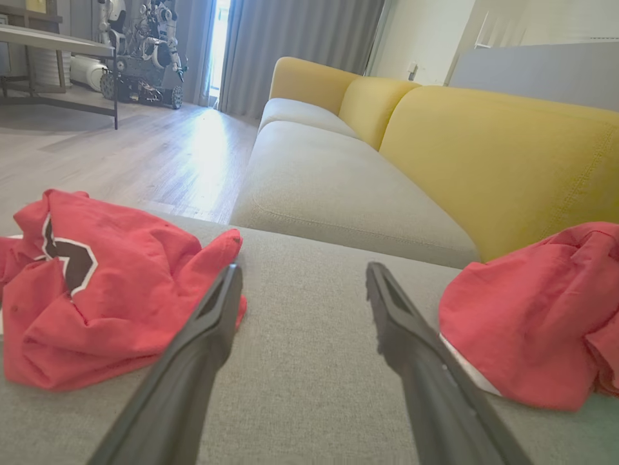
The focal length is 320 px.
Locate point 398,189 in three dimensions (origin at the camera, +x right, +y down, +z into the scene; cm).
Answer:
(24.7, -11.8, 88.5)

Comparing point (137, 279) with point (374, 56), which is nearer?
point (137, 279)

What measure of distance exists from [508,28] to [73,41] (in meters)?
2.242

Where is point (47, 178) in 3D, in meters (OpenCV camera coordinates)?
(-1.032, -0.214, 1.197)

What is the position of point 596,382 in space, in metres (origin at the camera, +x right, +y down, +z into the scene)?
(0.266, 0.139, 0.279)

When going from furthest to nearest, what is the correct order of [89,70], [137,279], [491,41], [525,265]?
[89,70]
[491,41]
[525,265]
[137,279]

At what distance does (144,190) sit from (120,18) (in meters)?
2.582

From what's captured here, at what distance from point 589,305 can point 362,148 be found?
1.196 metres

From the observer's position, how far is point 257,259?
1.215 feet

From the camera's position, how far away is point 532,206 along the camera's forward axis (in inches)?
26.18

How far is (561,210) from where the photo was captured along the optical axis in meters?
0.624

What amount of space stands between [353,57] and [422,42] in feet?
4.790

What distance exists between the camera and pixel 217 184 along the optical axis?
1584 millimetres

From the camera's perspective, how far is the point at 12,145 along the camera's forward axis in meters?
1.375

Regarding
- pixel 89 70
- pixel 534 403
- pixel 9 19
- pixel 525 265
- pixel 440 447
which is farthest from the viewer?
pixel 89 70

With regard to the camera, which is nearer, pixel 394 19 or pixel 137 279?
pixel 137 279

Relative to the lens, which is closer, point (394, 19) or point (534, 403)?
point (534, 403)

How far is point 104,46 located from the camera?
1741 millimetres

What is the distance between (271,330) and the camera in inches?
10.66

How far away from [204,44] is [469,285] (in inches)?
146.91

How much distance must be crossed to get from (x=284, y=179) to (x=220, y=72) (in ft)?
10.634

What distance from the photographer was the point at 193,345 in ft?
0.234

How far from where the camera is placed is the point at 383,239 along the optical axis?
0.657m
